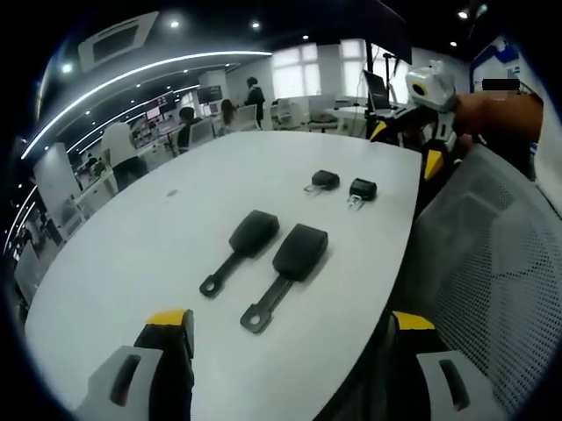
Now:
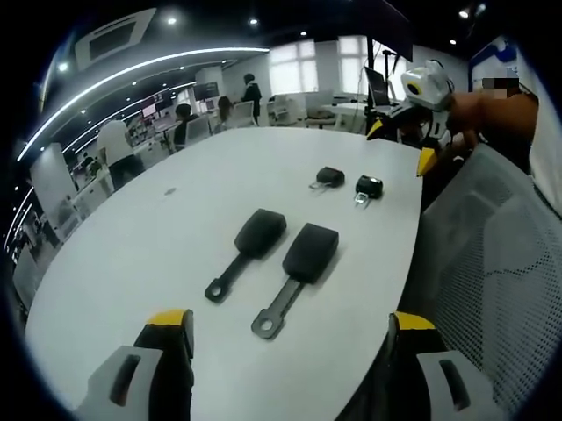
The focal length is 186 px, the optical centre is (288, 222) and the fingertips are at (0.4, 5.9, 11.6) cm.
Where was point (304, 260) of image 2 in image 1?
[293, 259]
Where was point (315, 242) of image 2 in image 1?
[305, 242]
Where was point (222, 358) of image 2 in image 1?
[213, 350]
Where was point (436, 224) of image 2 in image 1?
[434, 227]
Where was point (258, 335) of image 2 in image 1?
[247, 329]
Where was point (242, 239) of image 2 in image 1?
[237, 239]
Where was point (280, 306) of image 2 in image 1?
[269, 302]
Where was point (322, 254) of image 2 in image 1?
[311, 254]
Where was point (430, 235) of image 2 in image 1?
[427, 238]
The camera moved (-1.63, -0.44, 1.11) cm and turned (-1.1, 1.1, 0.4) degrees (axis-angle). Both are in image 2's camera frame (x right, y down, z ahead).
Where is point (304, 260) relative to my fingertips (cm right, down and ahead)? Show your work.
In image 1: (293, 259)
Lens distortion: too large to triangulate
Depth by eye ≈ 21.6 cm
Right of the camera = (x − centre x) × depth ÷ focal length = (304 − 288) × 21.6 ÷ 186 = 1.9 cm
Down from the camera = (y − centre y) × depth ÷ focal length = (260 − 222) × 21.6 ÷ 186 = 4.4 cm
Offset = (right, down, depth) − fingertips = (1.9, 4.4, 21.6) − (0.4, 5.9, 11.6) = (1.5, -1.5, 10.0) cm
Between the fingers? no
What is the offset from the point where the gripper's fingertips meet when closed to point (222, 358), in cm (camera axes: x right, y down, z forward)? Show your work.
In image 1: (213, 350)
Lens distortion: too large to triangulate
Depth by eye ≈ 14.7 cm
Right of the camera ≈ -6.9 cm
Down from the camera ≈ 14.2 cm
Offset = (right, down, depth) − fingertips = (-6.9, 14.2, 14.7) − (0.4, 5.9, 11.6) = (-7.3, 8.3, 3.1) cm
Between the fingers? no
